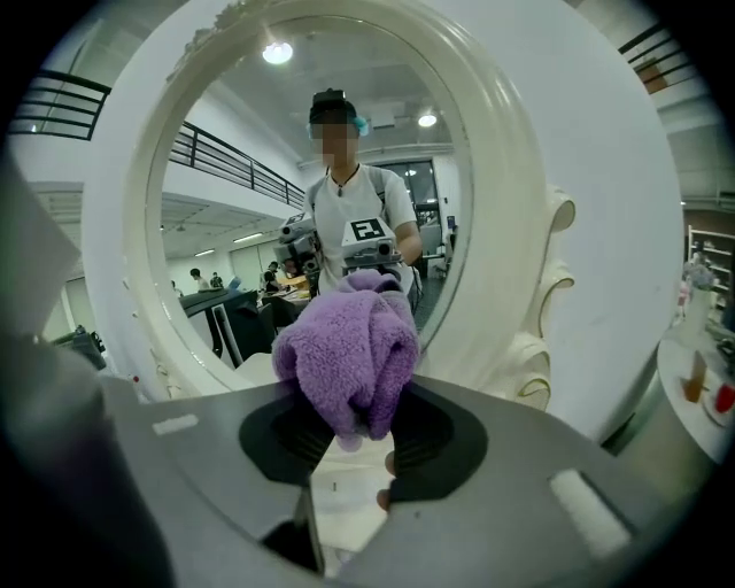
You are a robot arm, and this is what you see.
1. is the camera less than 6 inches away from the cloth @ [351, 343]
Yes
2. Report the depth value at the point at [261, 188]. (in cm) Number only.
319.5
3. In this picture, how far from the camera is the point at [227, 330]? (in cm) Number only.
72.6
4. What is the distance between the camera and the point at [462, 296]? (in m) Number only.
0.135
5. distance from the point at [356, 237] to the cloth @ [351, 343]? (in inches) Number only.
9.4
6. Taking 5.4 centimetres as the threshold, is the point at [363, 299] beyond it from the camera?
Yes
